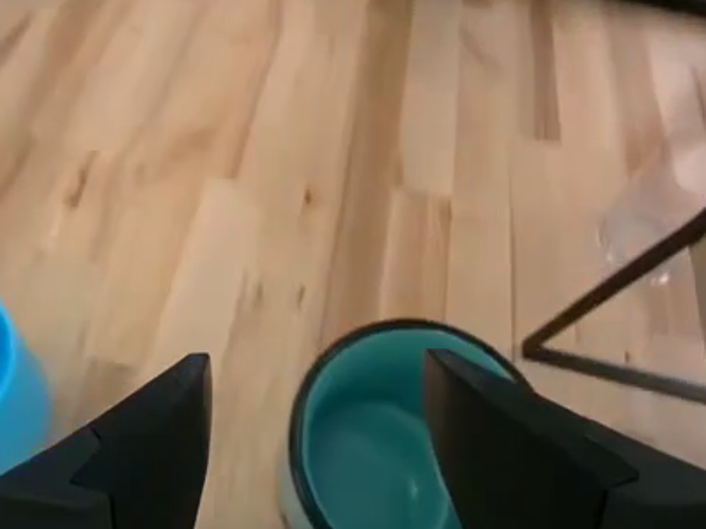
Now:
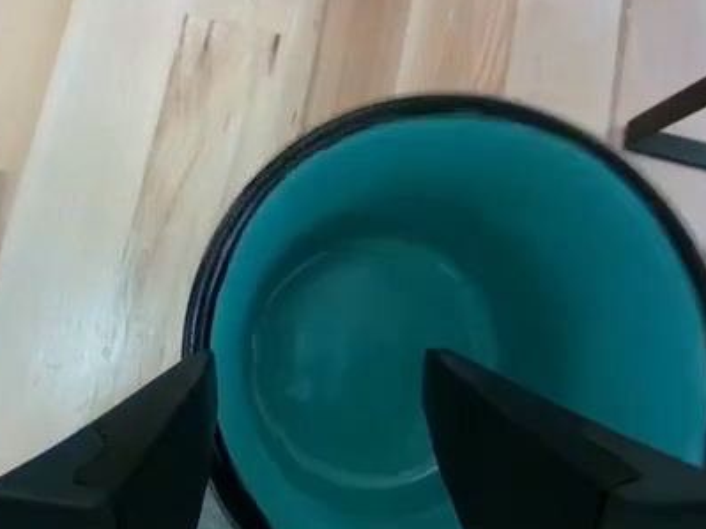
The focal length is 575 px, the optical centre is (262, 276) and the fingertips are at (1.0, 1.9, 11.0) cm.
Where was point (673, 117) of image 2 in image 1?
[549, 334]
